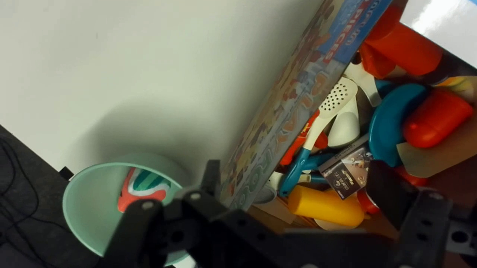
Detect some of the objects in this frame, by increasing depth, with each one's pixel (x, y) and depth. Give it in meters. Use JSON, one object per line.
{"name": "toy box", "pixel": [338, 28], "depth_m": 0.194}
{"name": "red plastic cup", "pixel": [417, 55], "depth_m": 0.266}
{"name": "red plastic cup", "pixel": [442, 112], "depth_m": 0.286}
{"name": "white slotted spoon", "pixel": [345, 90], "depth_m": 0.302}
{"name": "blue plastic plate", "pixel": [385, 131], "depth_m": 0.316}
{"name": "yellow plastic bottle", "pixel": [304, 201], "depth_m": 0.333}
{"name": "light green bowl", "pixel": [90, 210], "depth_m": 0.357}

